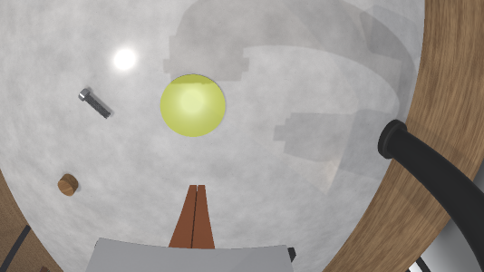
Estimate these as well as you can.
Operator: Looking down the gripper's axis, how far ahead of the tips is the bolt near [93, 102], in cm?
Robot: Approx. 15.2 cm.
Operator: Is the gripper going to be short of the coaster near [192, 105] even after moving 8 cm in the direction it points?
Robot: Yep.
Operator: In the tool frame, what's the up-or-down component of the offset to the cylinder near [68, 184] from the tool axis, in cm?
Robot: 12.4 cm down in the wrist view.
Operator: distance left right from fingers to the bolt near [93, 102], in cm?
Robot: About 16.4 cm left.
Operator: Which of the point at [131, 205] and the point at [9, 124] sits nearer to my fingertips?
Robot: It would be the point at [131, 205].
